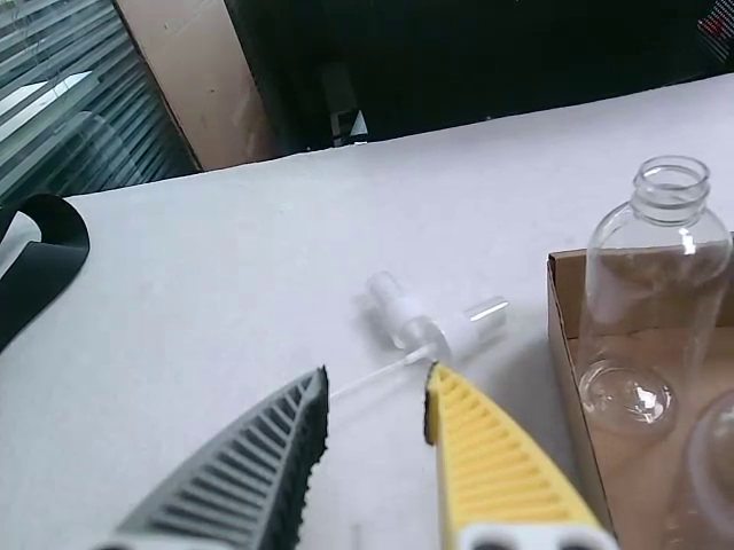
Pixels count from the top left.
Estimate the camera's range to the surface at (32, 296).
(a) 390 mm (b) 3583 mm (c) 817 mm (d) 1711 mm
(a) 390 mm
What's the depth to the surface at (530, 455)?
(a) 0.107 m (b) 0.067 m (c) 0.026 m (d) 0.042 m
(a) 0.107 m
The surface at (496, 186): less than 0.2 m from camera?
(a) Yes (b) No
(b) No
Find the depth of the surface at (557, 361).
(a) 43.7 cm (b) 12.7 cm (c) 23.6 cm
(c) 23.6 cm
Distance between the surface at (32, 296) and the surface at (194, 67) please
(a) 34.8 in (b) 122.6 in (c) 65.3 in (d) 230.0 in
(a) 34.8 in
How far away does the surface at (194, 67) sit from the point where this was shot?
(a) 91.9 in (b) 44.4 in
(b) 44.4 in
